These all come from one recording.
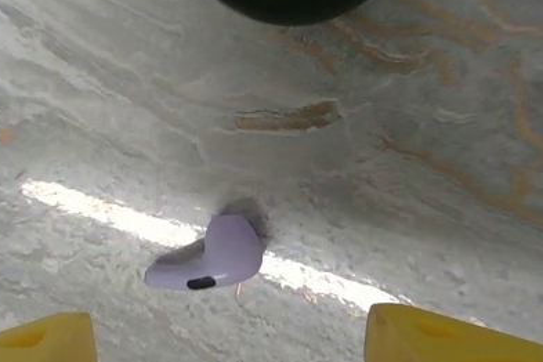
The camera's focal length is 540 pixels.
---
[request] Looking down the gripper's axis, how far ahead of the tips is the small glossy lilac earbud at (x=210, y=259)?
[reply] Around 1.3 inches forward.
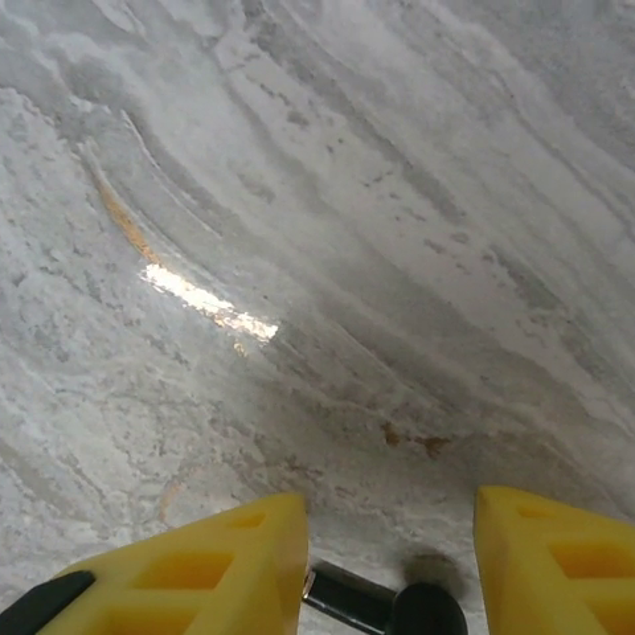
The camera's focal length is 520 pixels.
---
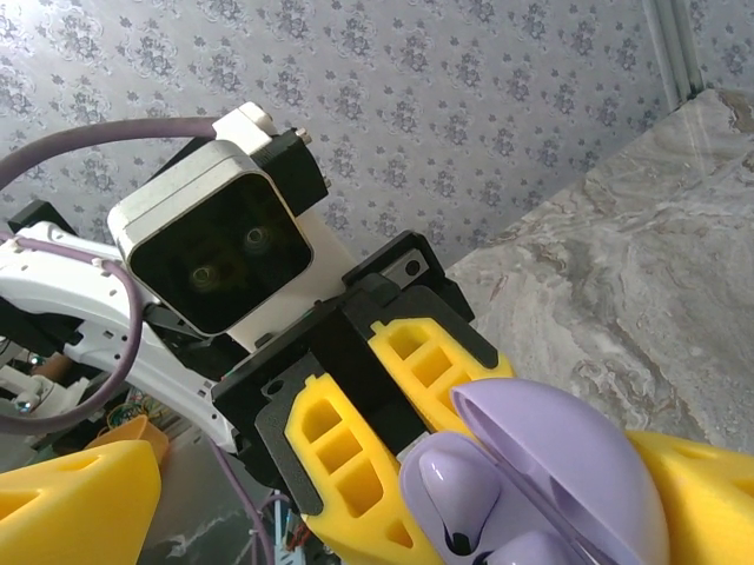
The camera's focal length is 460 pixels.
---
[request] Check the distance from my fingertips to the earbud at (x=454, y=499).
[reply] Looks like 0.6 inches.
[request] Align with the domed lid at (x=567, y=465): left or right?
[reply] The domed lid at (x=567, y=465)? right.
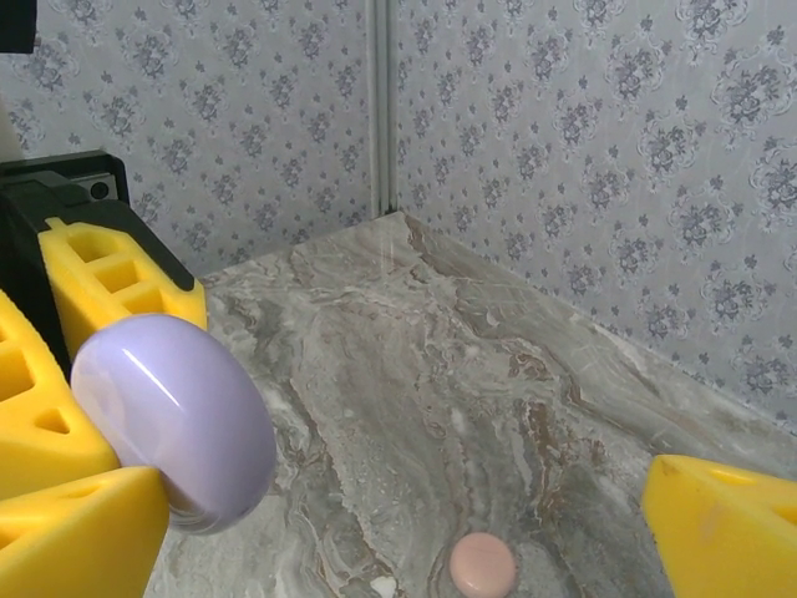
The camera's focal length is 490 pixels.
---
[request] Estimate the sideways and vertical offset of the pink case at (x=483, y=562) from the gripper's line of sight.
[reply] Roughly 2.5 inches right and 10.5 inches down.
